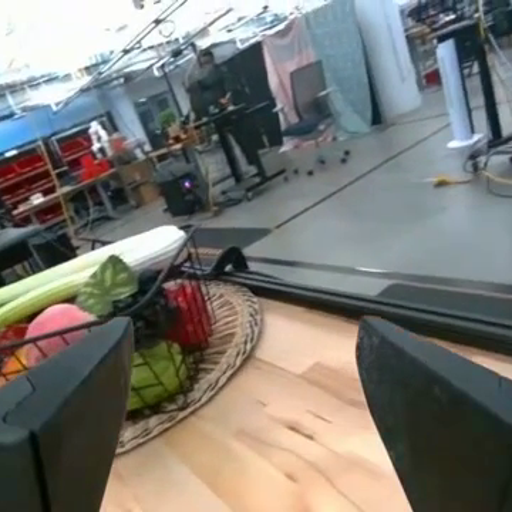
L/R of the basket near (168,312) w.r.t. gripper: left
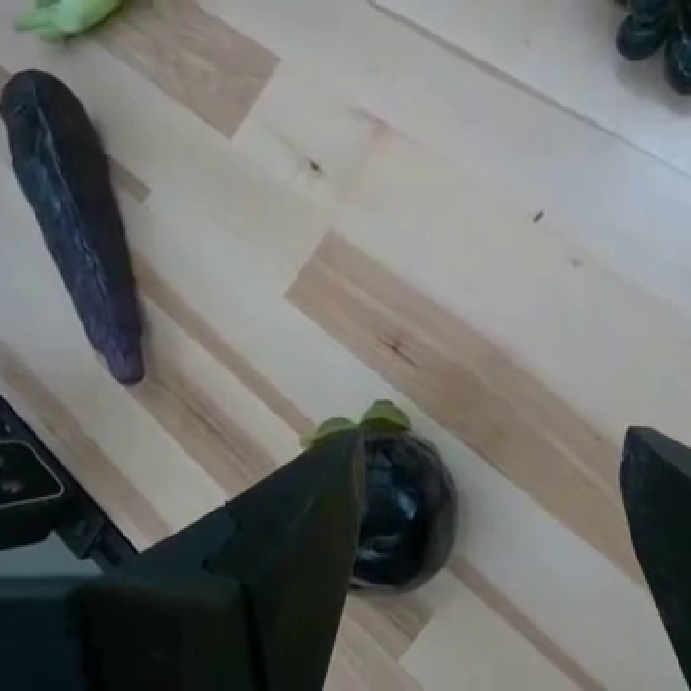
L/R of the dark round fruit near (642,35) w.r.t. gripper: right
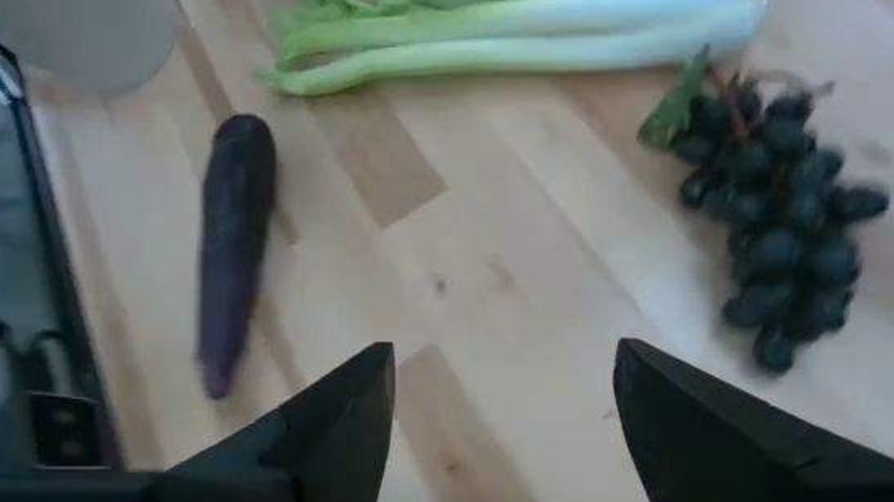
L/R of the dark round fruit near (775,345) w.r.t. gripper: right
